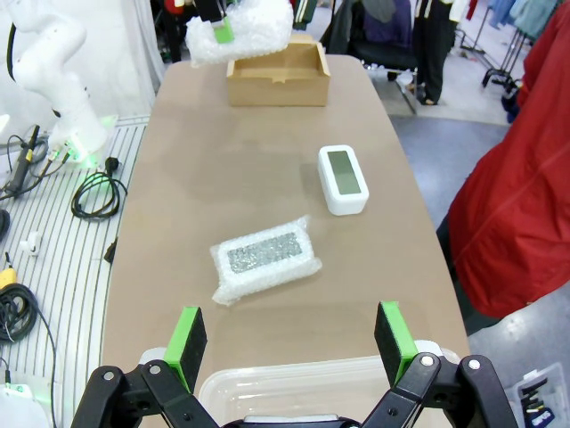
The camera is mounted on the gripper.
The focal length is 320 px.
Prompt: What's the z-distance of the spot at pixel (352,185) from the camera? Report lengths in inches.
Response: 22.6 in

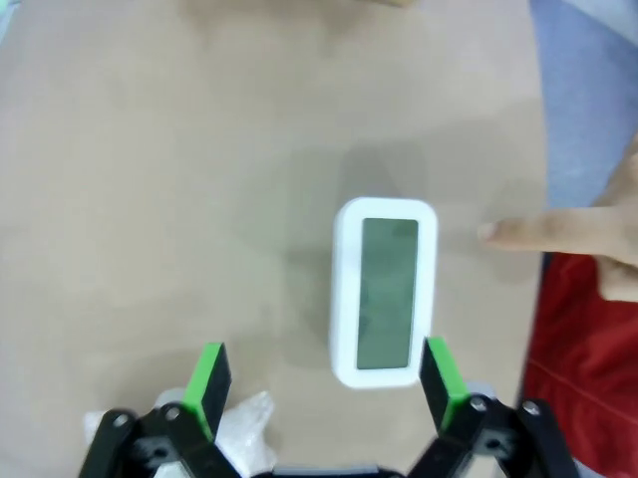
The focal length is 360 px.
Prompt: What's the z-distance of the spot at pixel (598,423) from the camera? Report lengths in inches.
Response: 12.4 in

